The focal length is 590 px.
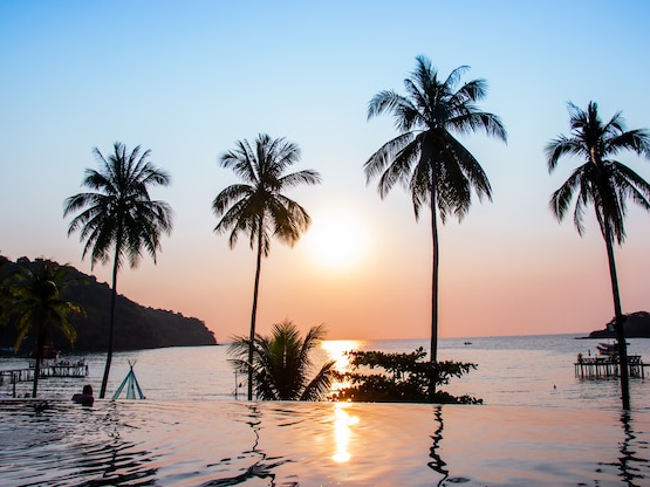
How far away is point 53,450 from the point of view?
8.42 m

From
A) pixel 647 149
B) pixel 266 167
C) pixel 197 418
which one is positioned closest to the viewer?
pixel 197 418

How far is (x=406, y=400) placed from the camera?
2023cm

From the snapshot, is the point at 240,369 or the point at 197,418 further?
the point at 240,369

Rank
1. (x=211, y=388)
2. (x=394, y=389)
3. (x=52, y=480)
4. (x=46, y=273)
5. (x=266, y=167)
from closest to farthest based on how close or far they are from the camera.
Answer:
1. (x=52, y=480)
2. (x=394, y=389)
3. (x=266, y=167)
4. (x=46, y=273)
5. (x=211, y=388)

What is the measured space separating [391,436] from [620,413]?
503 cm

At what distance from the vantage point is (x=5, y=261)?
4337cm

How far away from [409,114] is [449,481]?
22.2m

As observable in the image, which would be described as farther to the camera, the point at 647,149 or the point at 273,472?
the point at 647,149

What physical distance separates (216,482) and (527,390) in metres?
62.5

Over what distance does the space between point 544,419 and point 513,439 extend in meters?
2.57

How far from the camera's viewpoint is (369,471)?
6399mm

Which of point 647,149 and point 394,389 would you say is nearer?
point 394,389

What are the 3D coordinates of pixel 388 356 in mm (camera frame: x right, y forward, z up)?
(2287, 21355, -4087)

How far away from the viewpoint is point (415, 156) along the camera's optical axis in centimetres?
2654

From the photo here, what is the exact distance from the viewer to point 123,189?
33.2 meters

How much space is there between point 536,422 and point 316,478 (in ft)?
18.8

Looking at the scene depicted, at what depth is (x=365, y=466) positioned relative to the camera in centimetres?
665

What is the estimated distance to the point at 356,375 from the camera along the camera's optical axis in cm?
2145

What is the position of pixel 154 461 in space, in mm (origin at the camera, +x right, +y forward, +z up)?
(-2107, 7266, -2691)

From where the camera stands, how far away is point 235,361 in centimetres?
2365

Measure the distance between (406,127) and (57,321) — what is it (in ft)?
85.5

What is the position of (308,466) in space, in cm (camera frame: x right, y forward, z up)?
(-19, 678, -256)
